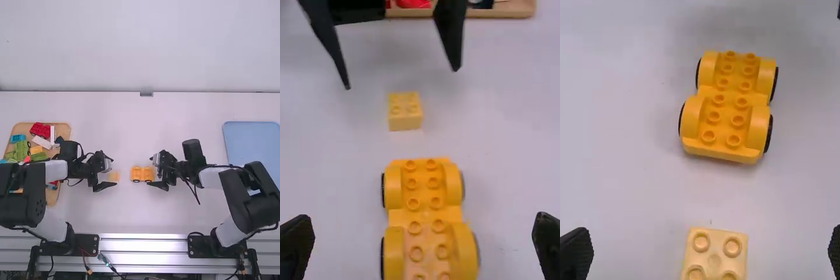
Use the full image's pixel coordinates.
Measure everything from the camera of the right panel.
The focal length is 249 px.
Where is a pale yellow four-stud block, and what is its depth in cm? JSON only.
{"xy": [713, 265], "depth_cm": 12.2}
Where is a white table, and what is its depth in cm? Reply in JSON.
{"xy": [597, 160], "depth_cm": 17.7}
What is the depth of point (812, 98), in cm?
20.5
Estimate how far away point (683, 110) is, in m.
0.160
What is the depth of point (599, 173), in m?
0.172
